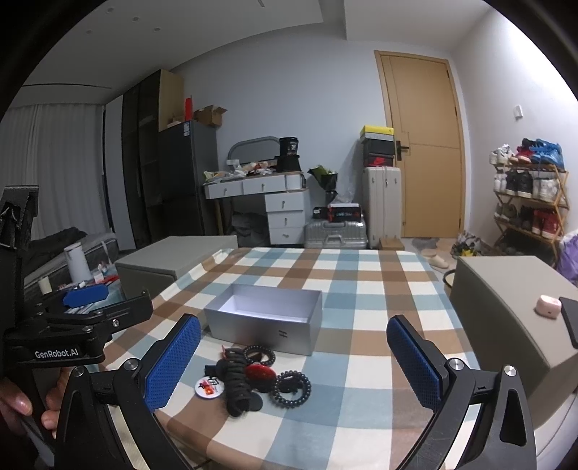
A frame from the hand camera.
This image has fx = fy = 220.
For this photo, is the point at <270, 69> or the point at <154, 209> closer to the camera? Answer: The point at <270, 69> is in front.
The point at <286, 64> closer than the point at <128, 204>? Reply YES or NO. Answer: YES
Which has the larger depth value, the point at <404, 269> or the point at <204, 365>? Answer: The point at <404, 269> is more distant.
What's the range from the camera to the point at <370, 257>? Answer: I'd estimate 0.66 m.
